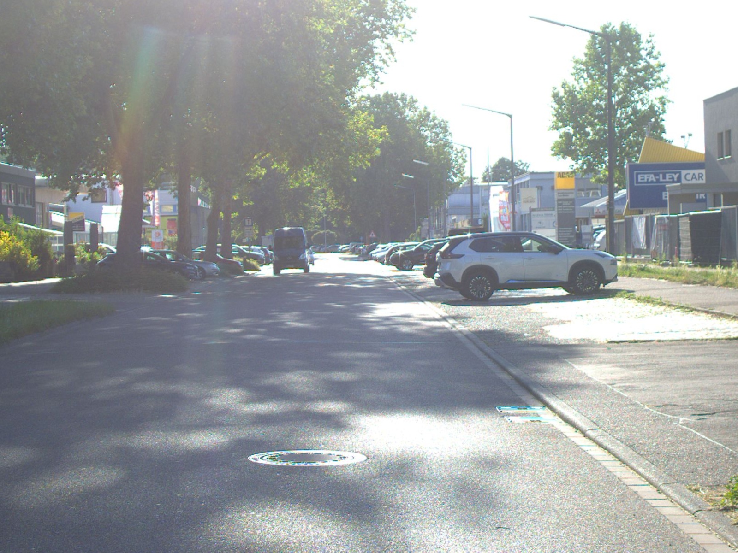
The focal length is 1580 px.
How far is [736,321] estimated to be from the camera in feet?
83.2

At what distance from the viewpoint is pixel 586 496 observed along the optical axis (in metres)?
9.91

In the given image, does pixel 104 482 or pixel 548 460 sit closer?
pixel 104 482

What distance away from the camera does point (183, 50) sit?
62.1 meters

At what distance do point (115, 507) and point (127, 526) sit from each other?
66 centimetres

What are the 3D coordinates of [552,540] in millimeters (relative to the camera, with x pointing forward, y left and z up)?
(8366, -970, -1390)

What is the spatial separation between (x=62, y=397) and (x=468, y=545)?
952 centimetres

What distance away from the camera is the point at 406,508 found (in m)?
9.41

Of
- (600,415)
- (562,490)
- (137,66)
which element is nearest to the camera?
(562,490)

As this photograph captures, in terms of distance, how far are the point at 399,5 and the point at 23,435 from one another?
211ft

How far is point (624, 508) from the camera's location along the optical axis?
371 inches

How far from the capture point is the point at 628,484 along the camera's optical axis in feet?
34.1

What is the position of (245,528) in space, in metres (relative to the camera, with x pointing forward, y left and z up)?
(8.75, 0.68, -1.39)

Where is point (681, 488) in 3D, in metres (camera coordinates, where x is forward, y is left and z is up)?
(10.08, -1.99, -1.34)

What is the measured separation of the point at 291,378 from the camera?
18.3m

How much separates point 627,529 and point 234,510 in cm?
228

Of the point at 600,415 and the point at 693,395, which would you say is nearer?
the point at 600,415

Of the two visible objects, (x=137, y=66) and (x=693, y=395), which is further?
(x=137, y=66)

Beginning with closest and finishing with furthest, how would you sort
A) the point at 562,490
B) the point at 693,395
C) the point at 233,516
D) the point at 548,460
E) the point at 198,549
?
1. the point at 198,549
2. the point at 233,516
3. the point at 562,490
4. the point at 548,460
5. the point at 693,395

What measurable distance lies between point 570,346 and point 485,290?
17.5 m

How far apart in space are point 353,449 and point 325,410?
303cm

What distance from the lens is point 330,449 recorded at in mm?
12148

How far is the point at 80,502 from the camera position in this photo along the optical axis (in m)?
9.59
